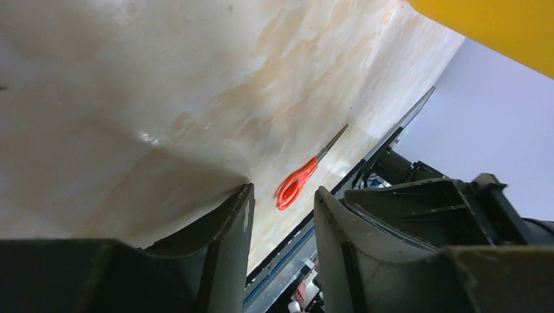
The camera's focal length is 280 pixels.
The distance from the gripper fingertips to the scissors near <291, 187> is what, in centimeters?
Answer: 7.0
